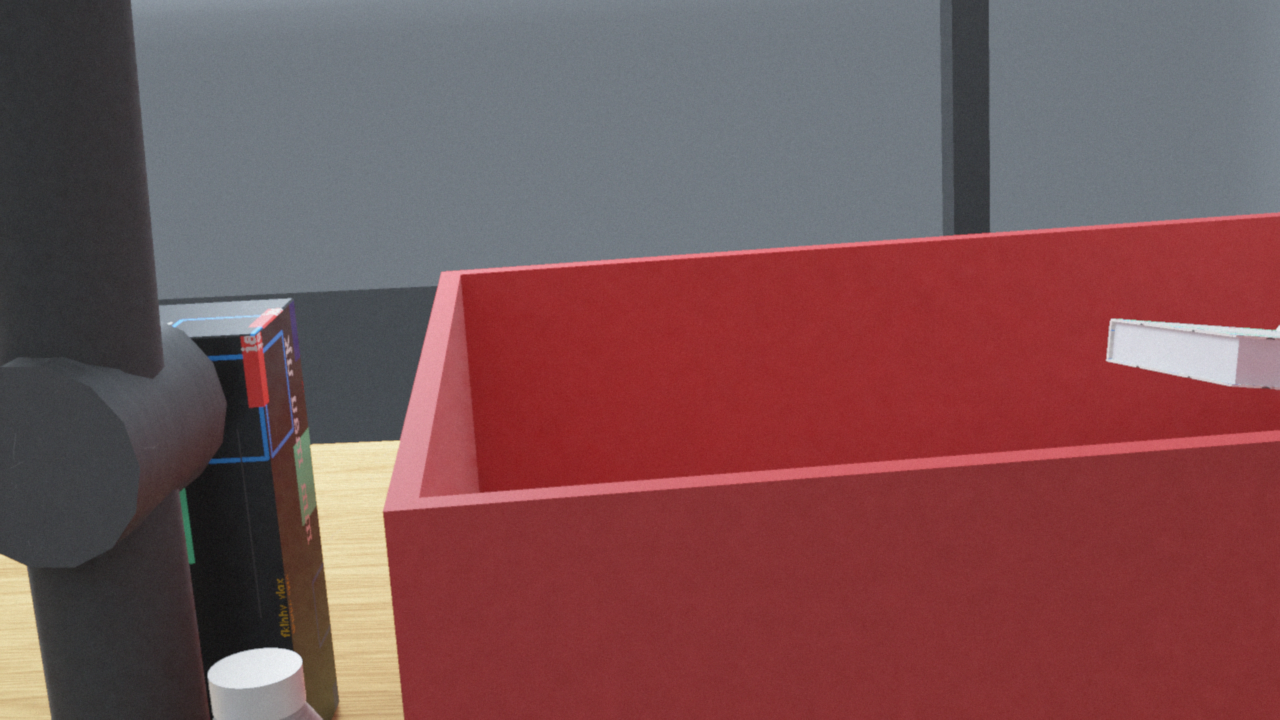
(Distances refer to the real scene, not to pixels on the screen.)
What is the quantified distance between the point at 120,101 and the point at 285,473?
0.626ft

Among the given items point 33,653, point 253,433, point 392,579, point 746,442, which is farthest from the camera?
point 746,442

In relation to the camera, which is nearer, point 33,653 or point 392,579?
point 392,579

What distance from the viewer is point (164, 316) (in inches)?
27.44

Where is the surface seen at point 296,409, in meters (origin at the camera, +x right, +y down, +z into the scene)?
(-0.151, 0.022, 0.714)

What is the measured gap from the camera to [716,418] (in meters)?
0.920

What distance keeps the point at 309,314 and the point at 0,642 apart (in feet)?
13.790

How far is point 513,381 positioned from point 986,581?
1.381ft

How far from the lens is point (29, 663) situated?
834mm

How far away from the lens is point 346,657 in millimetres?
818

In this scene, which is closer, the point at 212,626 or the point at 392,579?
the point at 392,579

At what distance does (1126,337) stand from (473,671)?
415 millimetres

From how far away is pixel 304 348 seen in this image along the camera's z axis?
179.45 inches

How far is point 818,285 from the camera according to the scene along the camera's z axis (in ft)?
2.971

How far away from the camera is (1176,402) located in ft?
3.076

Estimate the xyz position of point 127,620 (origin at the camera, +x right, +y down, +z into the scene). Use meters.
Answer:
(-0.187, 0.095, 0.591)

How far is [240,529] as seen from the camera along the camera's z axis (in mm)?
674

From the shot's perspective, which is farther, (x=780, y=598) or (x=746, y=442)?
(x=746, y=442)

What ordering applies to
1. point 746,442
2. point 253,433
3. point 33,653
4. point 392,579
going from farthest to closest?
1. point 746,442
2. point 33,653
3. point 253,433
4. point 392,579

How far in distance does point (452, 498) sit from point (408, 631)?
4.5 cm

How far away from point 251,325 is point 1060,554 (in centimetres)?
33.7

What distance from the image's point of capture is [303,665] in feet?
2.305

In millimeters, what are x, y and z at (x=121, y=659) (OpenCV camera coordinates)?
(-190, 110, 594)
